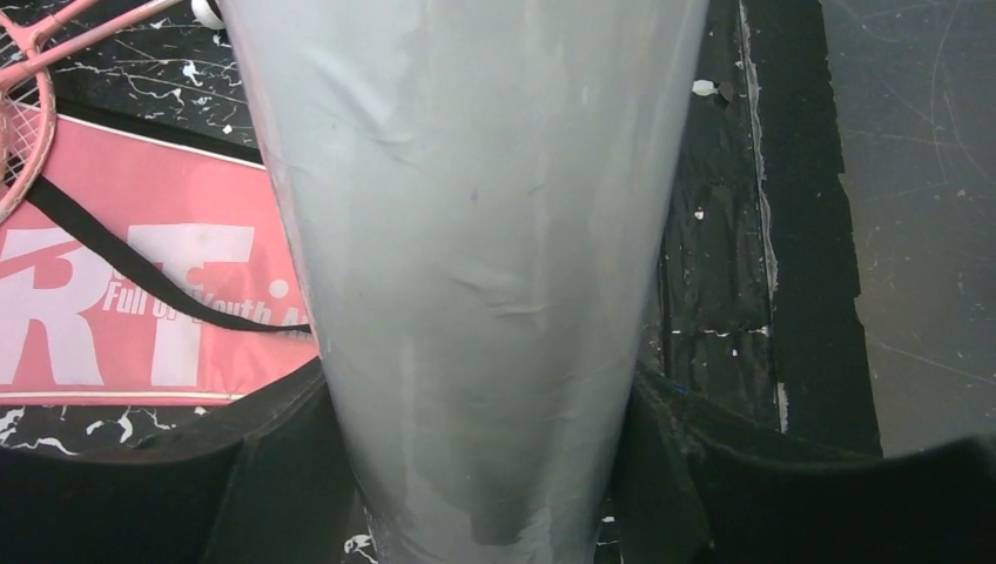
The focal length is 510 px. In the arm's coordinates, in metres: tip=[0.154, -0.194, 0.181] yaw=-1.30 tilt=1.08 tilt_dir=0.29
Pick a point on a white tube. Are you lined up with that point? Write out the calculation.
White tube: pixel (468, 122)
Where the gripper would land, going straight down: (481, 347)
Gap right in the picture ≈ 0.004 m
Gap up in the picture ≈ 0.018 m
Picture right, in the arm's axes = (cos(yaw), sin(yaw)) = (cos(-1.30), sin(-1.30)) = (0.267, -0.964)
Picture up, in the arm's axes = (-sin(yaw), cos(yaw)) = (0.964, 0.267)
Move = gap right * picture right + gap up * picture up = 0.004 * (0.267, -0.964) + 0.018 * (0.964, 0.267) = (0.018, 0.001) m
New position = tip + move = (0.154, -0.194) + (0.018, 0.001) = (0.172, -0.193) m
Length of the move = sqrt(0.018^2 + 0.001^2) = 0.018 m
Lined up (within 0.02 m)? 0.018 < 0.02, so yes
